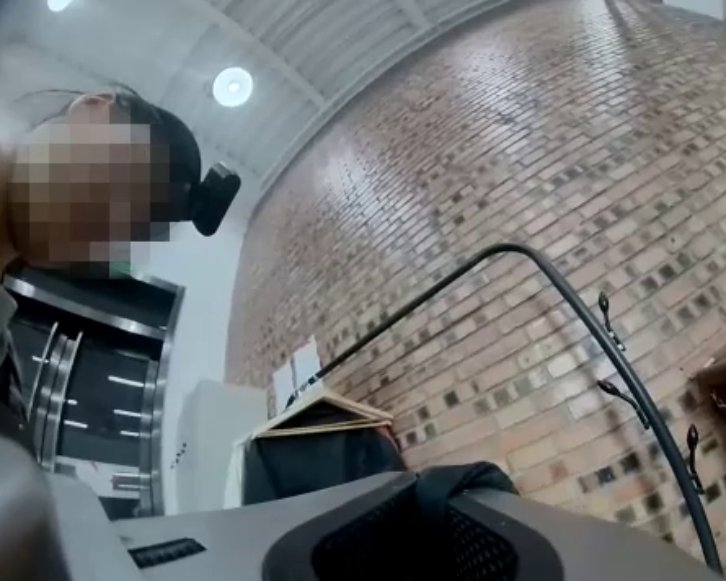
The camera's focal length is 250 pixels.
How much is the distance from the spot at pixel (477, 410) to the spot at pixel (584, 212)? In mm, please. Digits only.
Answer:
746
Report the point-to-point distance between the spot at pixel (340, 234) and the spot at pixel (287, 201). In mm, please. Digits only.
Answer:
1563
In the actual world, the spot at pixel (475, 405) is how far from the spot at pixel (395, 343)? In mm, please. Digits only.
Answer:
396
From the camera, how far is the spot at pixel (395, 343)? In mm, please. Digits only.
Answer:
933
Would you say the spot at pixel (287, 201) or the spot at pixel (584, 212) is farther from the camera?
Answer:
spot at pixel (287, 201)
